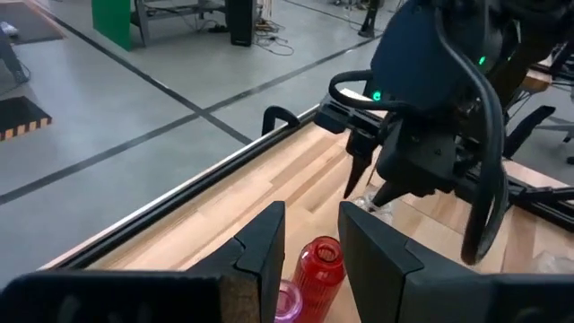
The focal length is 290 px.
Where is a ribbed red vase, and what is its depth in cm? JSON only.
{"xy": [319, 272], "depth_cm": 27.9}
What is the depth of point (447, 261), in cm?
6.3
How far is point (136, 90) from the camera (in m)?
2.50
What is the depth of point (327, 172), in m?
0.64
